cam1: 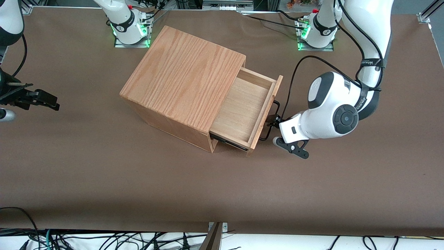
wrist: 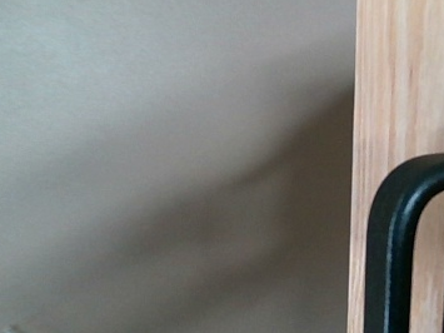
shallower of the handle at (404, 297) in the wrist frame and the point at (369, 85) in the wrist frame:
the handle at (404, 297) in the wrist frame
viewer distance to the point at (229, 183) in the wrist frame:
0.35 m
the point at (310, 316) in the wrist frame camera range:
0.38 m
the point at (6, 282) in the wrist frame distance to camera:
0.33 m
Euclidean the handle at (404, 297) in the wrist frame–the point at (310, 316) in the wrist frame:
0.28 m
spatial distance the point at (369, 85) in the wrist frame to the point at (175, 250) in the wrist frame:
0.21 m
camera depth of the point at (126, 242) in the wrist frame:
0.34 m
